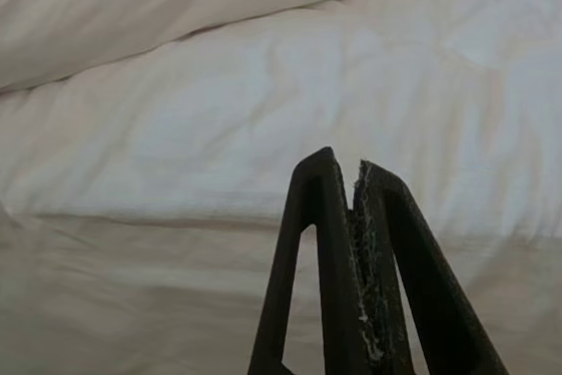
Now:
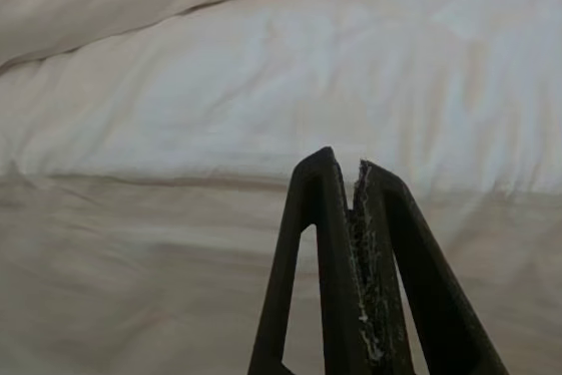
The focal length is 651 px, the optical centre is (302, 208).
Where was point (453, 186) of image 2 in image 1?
[470, 230]
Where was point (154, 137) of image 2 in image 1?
[149, 175]
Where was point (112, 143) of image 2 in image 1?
[104, 181]
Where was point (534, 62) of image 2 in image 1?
[555, 93]
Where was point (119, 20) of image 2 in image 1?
[113, 47]
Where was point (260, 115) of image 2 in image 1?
[263, 152]
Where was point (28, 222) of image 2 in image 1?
[15, 262]
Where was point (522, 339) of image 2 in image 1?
out of view
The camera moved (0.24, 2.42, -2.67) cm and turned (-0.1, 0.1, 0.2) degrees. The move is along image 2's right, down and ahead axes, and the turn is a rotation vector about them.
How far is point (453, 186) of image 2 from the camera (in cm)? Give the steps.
In image 1: (470, 230)
Lens distortion: small
Corrected for the turn = (470, 230) rotated by (0.1, -0.1, -0.2) degrees = (469, 228)
Shift in y = 228 − 186 = 42 px
Pixels from centre = 228 − 208 = 20 px
Depth = (focal length × move down − pixels from centre × move ahead) ÷ shift = (651 × 2.42 − 20 × (-2.67)) ÷ 42 = (1575.42 − (-53.4)) ÷ 42 = 1628.82 ÷ 42 = 38.8 cm
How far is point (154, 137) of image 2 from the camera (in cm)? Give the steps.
In image 1: (149, 175)
Lens distortion: small
Corrected for the turn = (149, 175) rotated by (0.1, -0.1, -0.2) degrees = (148, 174)
Shift in y = 174 − 137 = 37 px
Pixels from centre = 174 − 208 = -34 px
Depth = (focal length × move down − pixels from centre × move ahead) ÷ shift = (651 × 2.42 − (-34) × (-2.67)) ÷ 37 = (1575.42 − 90.78) ÷ 37 = 1484.64 ÷ 37 = 40.1 cm
